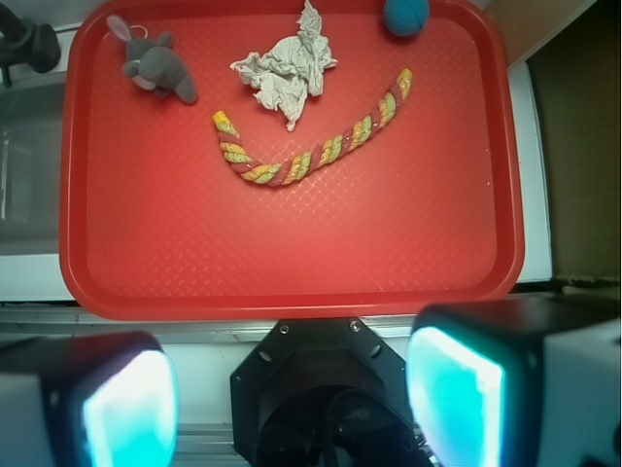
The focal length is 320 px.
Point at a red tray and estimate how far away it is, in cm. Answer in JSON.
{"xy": [293, 264], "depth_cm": 28.0}
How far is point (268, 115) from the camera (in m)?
0.29
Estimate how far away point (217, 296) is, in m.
0.28
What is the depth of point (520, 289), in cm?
28.8
